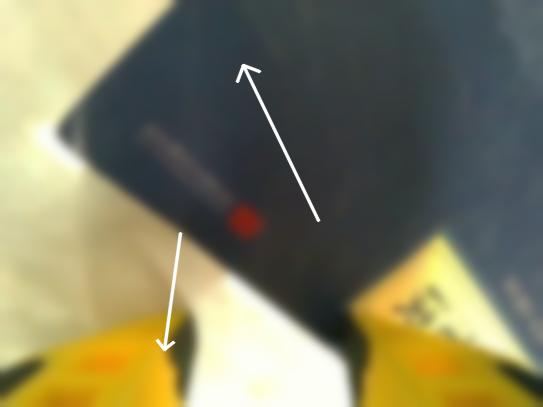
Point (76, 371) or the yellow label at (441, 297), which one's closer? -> point (76, 371)
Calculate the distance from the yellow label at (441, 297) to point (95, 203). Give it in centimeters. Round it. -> 10 cm
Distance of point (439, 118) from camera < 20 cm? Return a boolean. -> true
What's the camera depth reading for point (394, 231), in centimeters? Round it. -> 9 cm
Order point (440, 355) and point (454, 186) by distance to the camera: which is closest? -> point (440, 355)
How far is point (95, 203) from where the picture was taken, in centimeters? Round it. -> 7 cm
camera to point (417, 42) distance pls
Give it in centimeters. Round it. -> 7 cm
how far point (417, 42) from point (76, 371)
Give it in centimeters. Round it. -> 10 cm
